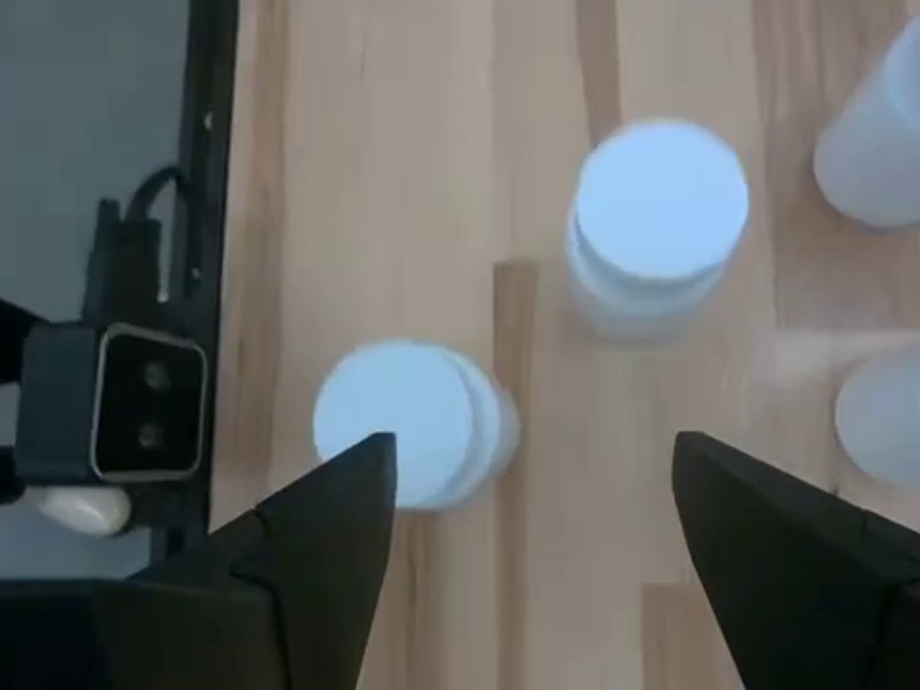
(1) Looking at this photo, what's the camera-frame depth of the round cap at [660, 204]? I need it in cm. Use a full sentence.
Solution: The round cap at [660, 204] appears at a camera distance of 13.0 cm.
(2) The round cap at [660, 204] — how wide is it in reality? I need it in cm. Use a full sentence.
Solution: The real-world width of the round cap at [660, 204] is close to 3.5 cm.
